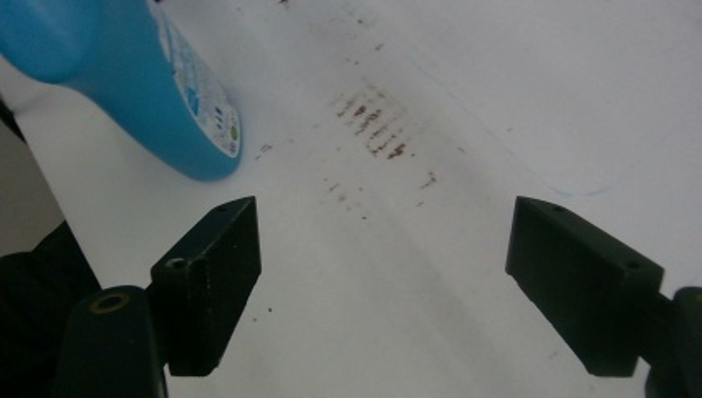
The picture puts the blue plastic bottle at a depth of 164 mm.
